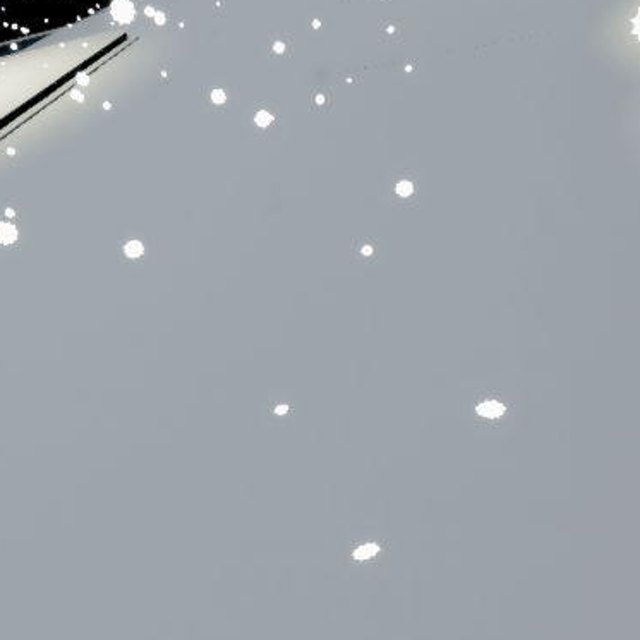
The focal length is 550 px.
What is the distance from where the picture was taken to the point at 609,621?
2877 millimetres

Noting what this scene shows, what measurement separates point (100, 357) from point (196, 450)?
1993 mm

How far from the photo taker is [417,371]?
4607 mm

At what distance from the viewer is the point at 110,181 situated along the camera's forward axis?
974cm

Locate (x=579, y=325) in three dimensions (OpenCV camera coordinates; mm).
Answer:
(2138, 59, 4599)

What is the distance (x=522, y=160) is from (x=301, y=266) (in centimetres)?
307

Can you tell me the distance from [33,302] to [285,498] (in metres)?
4.90

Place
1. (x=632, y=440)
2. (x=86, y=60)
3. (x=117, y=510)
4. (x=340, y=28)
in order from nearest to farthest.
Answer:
(x=632, y=440) → (x=117, y=510) → (x=340, y=28) → (x=86, y=60)

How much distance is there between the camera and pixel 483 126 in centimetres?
791

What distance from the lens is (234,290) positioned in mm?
6186

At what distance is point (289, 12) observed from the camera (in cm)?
1665

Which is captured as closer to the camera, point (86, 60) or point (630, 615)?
point (630, 615)

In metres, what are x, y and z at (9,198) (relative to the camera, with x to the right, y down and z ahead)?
(-5.79, -2.23, 10.30)

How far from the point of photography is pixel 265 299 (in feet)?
19.4

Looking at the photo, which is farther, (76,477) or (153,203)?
(153,203)

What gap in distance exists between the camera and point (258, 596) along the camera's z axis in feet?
11.1

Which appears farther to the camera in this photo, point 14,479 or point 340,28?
point 340,28

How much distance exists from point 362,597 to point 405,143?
6.47 metres

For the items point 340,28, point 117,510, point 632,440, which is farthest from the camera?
point 340,28

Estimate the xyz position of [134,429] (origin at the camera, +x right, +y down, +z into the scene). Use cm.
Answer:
(-166, 99, 482)

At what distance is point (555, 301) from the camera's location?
488cm

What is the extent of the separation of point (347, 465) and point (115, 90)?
13885 mm

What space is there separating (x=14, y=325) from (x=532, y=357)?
596cm
